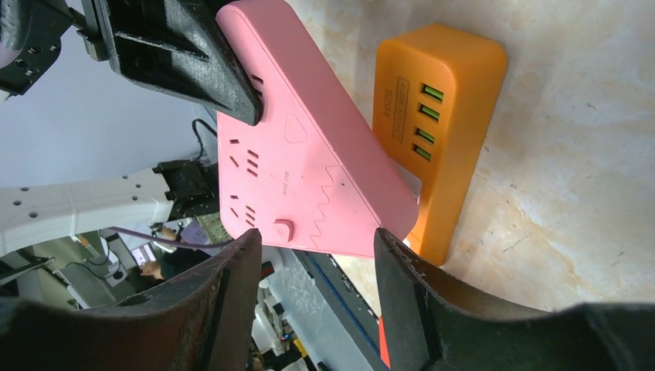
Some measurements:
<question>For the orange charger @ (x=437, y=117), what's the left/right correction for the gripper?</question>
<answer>Right by 5.1 cm.</answer>
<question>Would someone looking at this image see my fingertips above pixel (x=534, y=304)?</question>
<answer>Yes.</answer>
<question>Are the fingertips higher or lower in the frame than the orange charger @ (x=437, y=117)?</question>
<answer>Lower.</answer>
